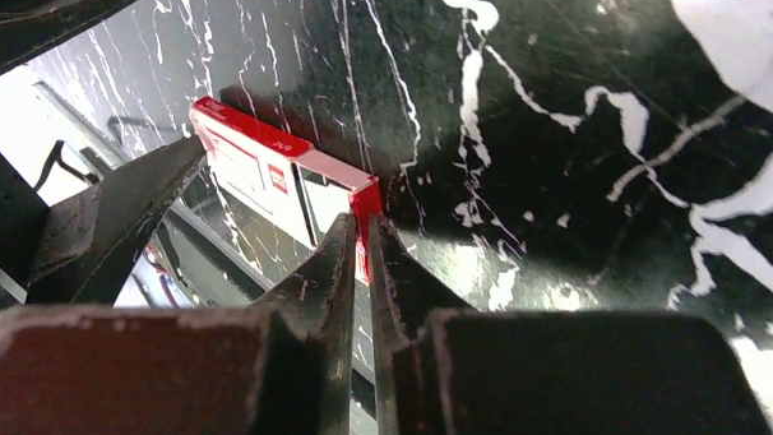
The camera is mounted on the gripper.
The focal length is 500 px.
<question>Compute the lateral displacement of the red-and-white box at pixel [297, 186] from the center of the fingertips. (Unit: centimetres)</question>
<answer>2.2 cm to the left</answer>
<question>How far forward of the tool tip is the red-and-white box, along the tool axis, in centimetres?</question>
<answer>about 1.8 cm</answer>
